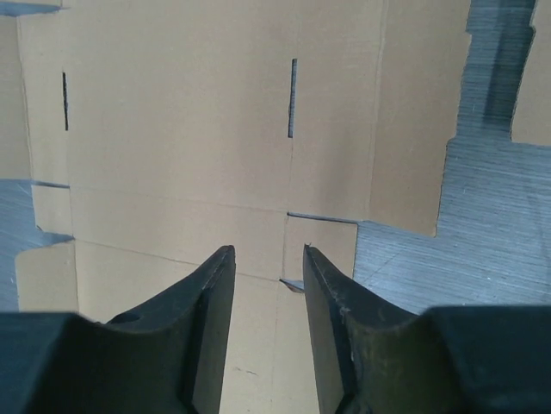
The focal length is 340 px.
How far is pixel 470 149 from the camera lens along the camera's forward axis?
0.23 m

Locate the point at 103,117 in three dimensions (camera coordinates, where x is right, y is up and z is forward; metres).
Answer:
(-0.171, 0.095, 0.343)

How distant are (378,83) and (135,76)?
22.4cm

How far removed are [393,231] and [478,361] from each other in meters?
0.23

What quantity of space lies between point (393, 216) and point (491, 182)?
0.218ft

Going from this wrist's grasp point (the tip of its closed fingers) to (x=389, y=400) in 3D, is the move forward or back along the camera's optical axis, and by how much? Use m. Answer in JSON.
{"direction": "back", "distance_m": 0.099}

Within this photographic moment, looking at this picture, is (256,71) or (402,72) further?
(256,71)

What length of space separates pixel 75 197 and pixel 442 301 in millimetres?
377

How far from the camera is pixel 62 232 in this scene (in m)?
0.39

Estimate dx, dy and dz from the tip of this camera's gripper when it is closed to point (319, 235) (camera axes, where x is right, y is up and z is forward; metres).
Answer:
(0.042, -0.002, 0.124)

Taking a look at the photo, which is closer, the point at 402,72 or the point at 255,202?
the point at 402,72

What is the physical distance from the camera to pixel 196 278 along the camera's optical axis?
0.343ft

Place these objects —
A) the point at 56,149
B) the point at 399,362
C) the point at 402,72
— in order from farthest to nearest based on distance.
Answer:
the point at 56,149 → the point at 402,72 → the point at 399,362

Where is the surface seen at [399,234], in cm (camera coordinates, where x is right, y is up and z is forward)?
(9.6, -1.7, 25.0)

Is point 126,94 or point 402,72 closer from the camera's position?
point 402,72

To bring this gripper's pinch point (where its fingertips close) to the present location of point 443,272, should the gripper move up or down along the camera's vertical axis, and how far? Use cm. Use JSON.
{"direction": "down", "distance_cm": 2.7}

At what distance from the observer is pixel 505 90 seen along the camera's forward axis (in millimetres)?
214

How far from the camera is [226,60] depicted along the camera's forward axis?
0.929 feet

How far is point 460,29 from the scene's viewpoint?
218 millimetres

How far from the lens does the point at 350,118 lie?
0.827ft

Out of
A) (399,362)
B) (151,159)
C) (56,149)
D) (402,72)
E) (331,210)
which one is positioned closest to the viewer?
(399,362)

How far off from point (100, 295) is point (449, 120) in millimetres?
385

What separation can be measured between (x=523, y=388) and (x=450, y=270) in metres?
0.24

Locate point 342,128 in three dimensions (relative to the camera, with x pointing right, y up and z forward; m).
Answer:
(0.054, 0.063, 0.256)

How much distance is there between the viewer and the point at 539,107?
0.684ft

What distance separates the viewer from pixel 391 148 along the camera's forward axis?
24.5cm

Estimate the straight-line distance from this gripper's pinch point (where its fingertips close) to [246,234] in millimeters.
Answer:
151
